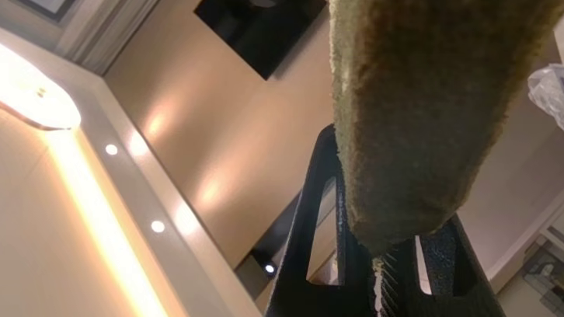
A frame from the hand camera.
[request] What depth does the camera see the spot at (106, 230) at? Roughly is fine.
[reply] ~3.3 metres
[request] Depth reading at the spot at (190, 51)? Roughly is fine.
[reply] ~4.3 metres
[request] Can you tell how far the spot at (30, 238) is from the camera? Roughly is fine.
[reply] ~2.9 metres
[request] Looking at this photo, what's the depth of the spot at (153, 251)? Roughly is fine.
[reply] ~3.4 metres
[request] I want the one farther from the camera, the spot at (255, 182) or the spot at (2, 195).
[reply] the spot at (255, 182)
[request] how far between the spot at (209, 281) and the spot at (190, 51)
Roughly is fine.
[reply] ~1.9 metres
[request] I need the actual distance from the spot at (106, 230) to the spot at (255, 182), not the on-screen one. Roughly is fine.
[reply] ~1.0 metres
